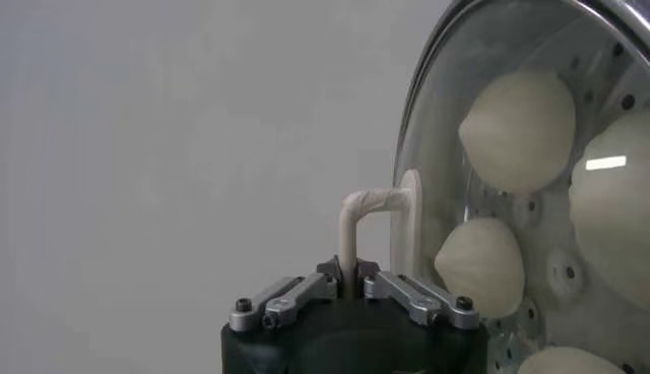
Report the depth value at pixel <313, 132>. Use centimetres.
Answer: 50.1
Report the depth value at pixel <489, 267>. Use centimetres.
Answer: 21.9
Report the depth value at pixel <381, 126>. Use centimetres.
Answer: 50.9
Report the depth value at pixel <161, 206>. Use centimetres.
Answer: 46.5
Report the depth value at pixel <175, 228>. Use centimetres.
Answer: 46.4
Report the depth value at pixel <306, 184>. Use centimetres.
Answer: 49.1
